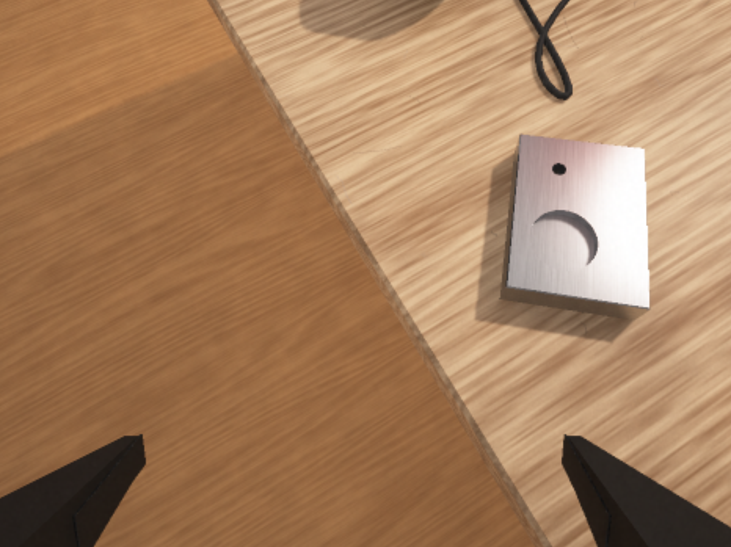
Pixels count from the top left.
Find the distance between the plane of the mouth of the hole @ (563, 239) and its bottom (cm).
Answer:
Roughly 0.4 centimeters
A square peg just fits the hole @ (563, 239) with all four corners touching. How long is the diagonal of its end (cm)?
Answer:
Roughly 2.5 centimeters
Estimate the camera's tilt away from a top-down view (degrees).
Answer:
Roughly 21°
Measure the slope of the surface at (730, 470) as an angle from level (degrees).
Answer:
Roughly 0°
